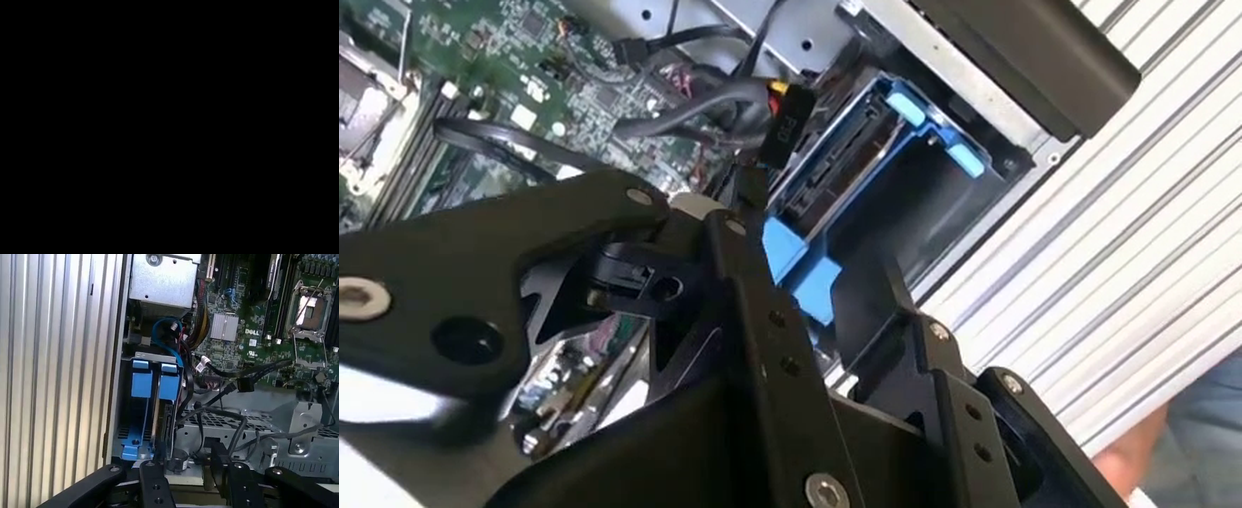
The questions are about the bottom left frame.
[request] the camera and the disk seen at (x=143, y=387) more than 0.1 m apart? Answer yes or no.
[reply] Yes.
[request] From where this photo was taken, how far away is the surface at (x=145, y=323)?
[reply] About 29 cm.
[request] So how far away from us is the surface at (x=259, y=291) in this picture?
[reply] About 30 cm.
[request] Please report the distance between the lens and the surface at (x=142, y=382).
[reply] About 22 cm.
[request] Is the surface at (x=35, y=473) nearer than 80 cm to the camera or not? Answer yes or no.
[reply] Yes.
